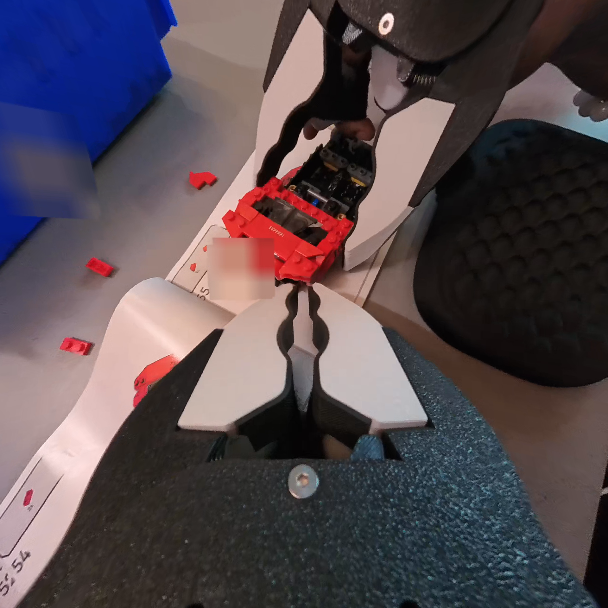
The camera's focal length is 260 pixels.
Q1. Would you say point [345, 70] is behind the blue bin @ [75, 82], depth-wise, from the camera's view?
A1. No

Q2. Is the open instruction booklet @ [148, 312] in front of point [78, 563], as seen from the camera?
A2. No

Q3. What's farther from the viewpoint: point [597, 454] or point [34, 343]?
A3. Point [34, 343]

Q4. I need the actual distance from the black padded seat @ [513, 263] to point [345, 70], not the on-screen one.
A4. About 0.147 m

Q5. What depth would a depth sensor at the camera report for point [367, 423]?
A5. About 0.064 m

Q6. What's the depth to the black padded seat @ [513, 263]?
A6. About 0.155 m

